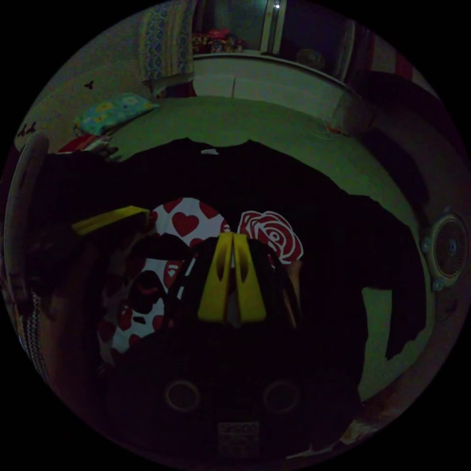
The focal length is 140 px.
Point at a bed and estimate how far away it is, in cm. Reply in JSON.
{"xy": [246, 119], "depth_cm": 54.1}
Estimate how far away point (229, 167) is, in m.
0.31
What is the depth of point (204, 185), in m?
0.28
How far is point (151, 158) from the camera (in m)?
0.32
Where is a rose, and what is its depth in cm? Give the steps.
Location: (272, 235)
Opposite edges: (243, 212), (303, 254)
Size in the image = √((303 - 243)² + (254 - 212)²) = 73 px
True size ≈ 13.5 cm
Distance from the camera = focal length · true size / size in the image = 140 · 13.5 / 73 = 25.9 cm
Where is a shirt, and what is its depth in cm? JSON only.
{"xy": [334, 231], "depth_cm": 24.5}
